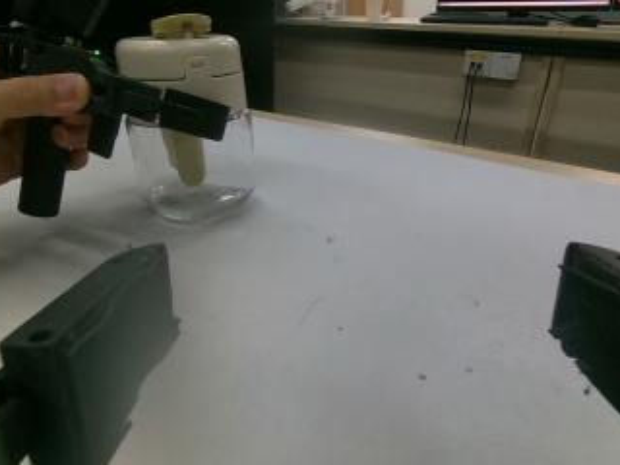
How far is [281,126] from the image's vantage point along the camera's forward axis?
1.694 ft

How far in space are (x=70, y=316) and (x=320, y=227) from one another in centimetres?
23.9

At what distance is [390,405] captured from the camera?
168 mm

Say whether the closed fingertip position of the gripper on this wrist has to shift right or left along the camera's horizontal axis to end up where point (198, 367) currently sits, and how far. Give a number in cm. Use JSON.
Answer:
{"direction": "left", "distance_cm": 6.2}

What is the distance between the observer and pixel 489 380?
0.178m

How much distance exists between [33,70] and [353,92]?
1513mm

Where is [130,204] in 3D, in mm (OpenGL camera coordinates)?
(-140, 22, -334)

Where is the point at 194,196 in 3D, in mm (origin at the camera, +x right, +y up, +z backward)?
(-80, 25, -295)

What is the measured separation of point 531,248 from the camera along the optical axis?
26.9 centimetres

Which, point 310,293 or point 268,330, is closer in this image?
point 268,330

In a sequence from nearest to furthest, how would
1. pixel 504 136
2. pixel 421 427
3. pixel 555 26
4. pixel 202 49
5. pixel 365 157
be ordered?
pixel 421 427, pixel 202 49, pixel 365 157, pixel 555 26, pixel 504 136

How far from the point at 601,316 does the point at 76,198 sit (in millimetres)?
364

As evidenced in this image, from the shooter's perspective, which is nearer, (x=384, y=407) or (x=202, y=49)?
(x=384, y=407)

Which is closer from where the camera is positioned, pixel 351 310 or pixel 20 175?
pixel 351 310

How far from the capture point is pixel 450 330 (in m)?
0.206

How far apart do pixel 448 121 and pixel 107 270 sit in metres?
1.588

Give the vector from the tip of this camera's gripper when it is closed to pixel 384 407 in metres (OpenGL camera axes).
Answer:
(0.017, -0.064, -0.056)

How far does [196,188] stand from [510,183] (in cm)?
26.8

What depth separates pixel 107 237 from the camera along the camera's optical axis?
0.290 meters

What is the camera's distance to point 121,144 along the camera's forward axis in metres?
0.466

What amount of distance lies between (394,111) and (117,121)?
4.806 feet

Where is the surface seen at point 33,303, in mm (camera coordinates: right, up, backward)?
(-147, -38, -229)

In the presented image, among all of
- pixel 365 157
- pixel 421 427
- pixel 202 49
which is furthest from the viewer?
pixel 365 157

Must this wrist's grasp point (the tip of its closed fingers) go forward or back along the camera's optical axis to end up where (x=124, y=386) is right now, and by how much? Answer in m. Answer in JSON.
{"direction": "back", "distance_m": 0.041}

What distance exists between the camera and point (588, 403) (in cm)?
16.6

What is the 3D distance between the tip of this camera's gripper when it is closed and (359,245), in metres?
0.167

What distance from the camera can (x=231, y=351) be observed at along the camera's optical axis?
19.6cm
